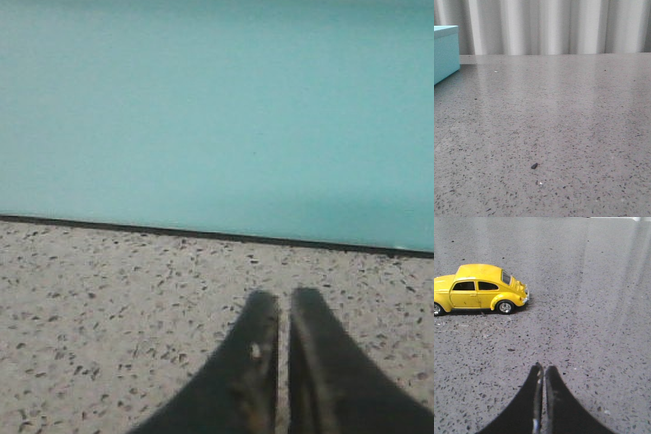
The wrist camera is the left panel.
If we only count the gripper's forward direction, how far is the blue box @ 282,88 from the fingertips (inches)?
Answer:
2.7 inches
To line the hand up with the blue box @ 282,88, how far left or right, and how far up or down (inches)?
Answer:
Right by 0.0 inches; up by 1.6 inches
